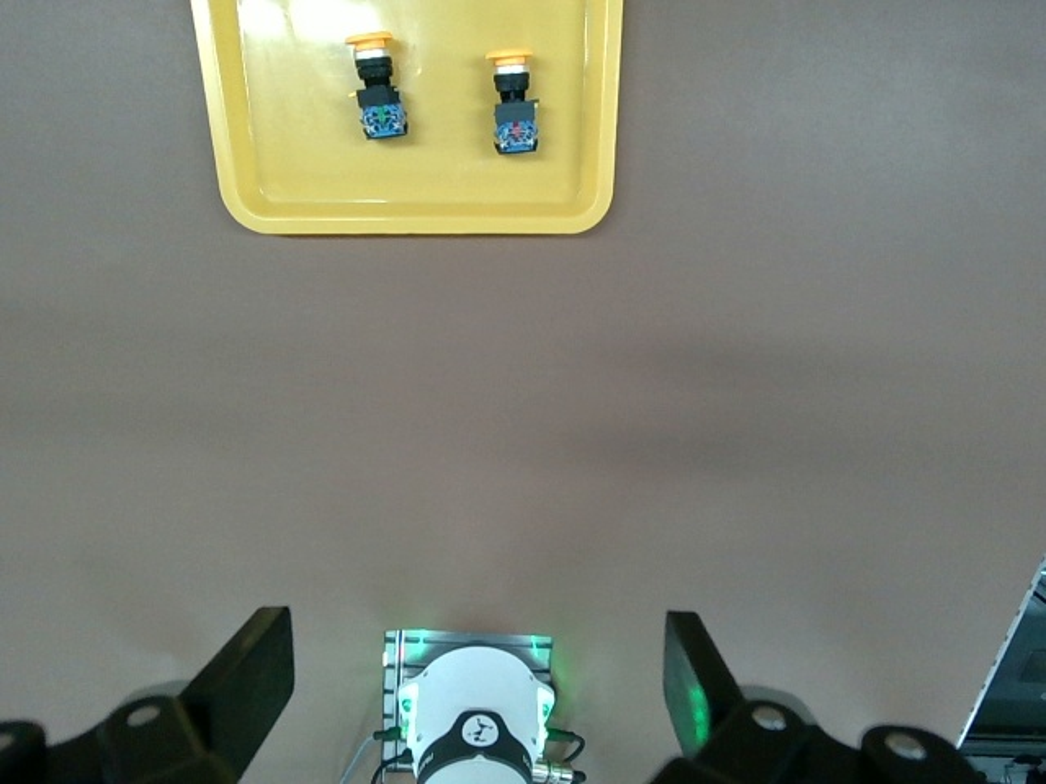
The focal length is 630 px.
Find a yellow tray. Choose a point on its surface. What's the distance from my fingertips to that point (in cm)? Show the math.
Where the fingertips would meet: pixel (485, 624), depth ≈ 16.4 cm
Yellow tray: pixel (299, 170), depth ≈ 55.3 cm
Ahead = object depth - fingertip depth = 55.3 - 16.4 = 38.9 cm
Right of the fingertips ≈ -18.9 cm
Down from the fingertips ≈ -25.7 cm
Straight-line distance = √(ahead² + right² + down²) = √(38.9² + (-18.9)² + (-25.7)²) = 50.3 cm
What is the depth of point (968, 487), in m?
0.70
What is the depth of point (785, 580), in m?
0.73
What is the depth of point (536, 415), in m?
0.65
